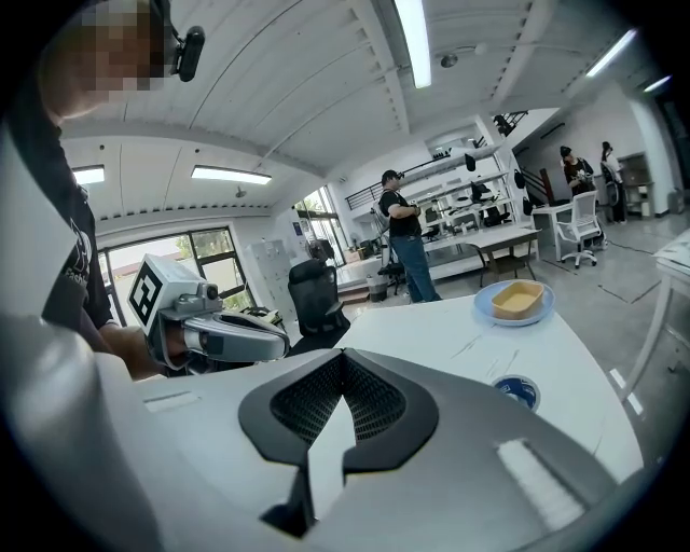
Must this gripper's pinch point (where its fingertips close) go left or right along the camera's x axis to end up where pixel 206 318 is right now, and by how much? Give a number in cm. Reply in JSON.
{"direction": "left", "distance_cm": 15.2}

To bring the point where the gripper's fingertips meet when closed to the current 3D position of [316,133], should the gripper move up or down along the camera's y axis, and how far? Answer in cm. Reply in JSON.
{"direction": "up", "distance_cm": 216.4}

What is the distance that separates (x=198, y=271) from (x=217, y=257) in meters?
0.525

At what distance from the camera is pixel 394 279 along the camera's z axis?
9.970 ft

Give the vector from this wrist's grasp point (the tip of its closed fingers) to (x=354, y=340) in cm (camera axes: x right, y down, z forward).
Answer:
(3.7, 20.4, 45.9)

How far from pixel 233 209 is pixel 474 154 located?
4833mm

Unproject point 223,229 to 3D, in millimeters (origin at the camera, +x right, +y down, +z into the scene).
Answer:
(-2906, -970, 3272)

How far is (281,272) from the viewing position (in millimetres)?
3682

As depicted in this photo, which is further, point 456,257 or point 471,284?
point 456,257

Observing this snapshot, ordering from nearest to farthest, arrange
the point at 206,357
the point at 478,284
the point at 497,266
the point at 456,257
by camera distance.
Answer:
the point at 206,357
the point at 497,266
the point at 478,284
the point at 456,257

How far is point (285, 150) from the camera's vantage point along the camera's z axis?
2190mm

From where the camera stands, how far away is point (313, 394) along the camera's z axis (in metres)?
0.072

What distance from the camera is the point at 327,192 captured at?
191.09 inches

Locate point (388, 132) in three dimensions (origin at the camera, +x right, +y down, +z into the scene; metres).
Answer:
(0.806, -2.607, 2.474)

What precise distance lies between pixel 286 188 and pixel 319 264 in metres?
2.998

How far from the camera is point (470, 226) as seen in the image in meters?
2.556

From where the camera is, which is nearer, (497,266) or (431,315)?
(431,315)

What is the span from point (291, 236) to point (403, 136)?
12.861 ft

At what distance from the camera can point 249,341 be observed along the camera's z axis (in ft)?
0.438

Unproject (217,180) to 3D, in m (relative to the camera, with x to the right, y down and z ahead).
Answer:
(-2.169, -1.506, 2.106)

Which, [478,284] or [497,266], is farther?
[478,284]

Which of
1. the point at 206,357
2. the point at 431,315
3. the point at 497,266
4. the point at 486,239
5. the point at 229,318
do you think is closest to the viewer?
the point at 206,357

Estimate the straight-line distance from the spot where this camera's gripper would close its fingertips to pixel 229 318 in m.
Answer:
0.158

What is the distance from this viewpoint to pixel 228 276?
10.639 feet

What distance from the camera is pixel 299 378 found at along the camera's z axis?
0.064 meters

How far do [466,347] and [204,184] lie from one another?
3560mm

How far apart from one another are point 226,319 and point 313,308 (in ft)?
4.271
